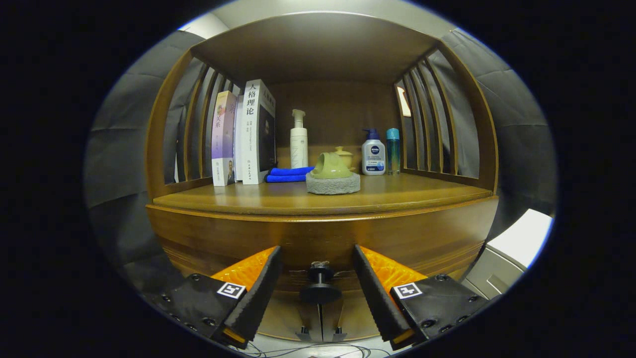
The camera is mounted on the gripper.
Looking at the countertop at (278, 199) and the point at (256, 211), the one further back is the countertop at (278, 199).
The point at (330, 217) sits 141 mm from the camera.
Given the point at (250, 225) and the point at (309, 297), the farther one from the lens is the point at (250, 225).
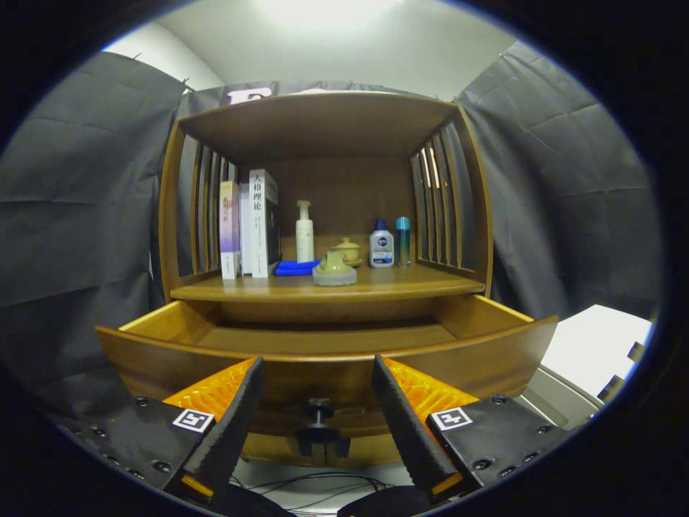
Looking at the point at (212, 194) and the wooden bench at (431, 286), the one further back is the point at (212, 194).
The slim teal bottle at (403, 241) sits 591 mm from the camera.
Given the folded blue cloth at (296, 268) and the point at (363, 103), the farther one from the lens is the folded blue cloth at (296, 268).
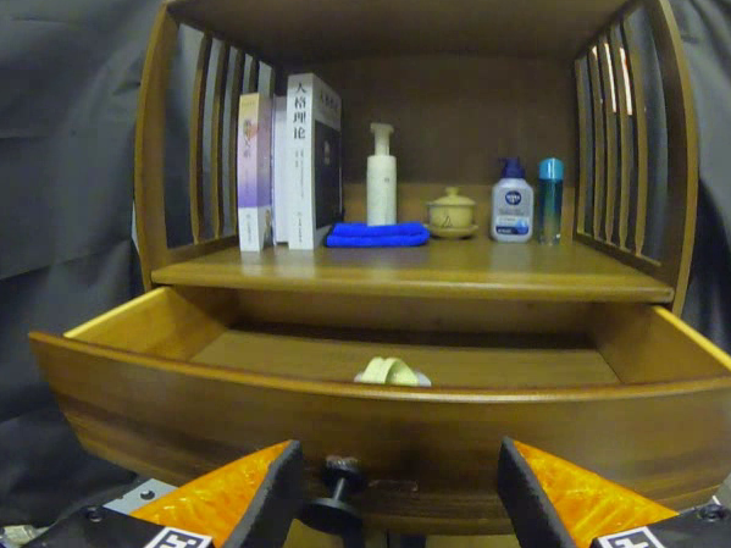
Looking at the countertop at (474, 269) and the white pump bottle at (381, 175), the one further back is the white pump bottle.
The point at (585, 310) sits 436 mm from the camera.
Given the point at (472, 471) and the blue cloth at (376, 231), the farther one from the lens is the blue cloth at (376, 231).
